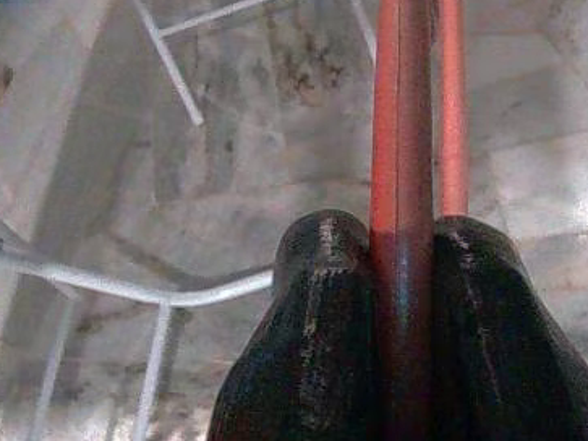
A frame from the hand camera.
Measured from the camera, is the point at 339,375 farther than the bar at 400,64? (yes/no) No.
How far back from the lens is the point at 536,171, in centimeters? 90.3
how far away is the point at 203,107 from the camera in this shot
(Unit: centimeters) 132.1
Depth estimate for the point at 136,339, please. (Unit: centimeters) 114.6
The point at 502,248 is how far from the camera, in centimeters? 7.7
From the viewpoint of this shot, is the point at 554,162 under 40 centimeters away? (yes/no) No.
